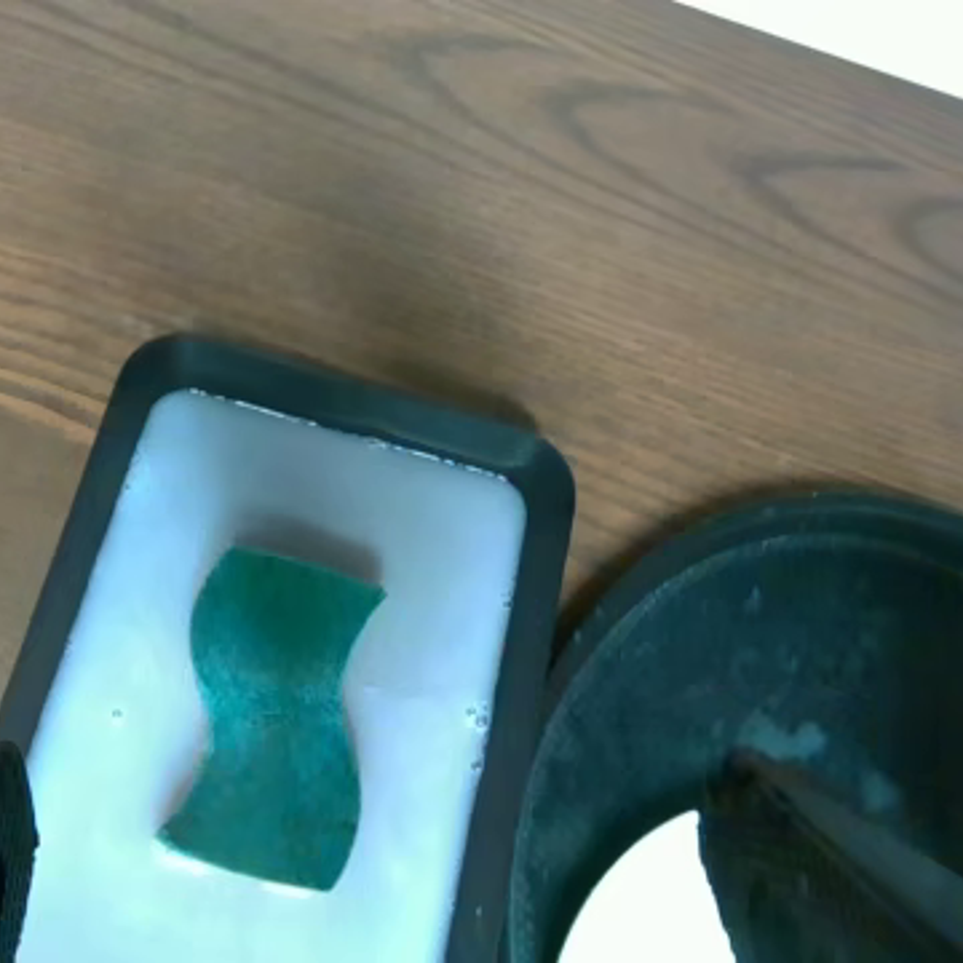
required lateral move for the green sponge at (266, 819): Left
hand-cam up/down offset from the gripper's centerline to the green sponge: 169 millimeters down
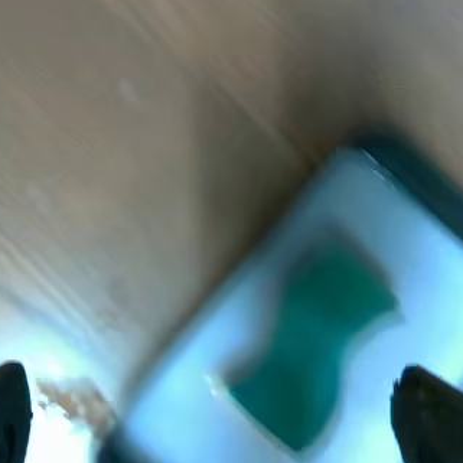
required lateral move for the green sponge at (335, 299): Right
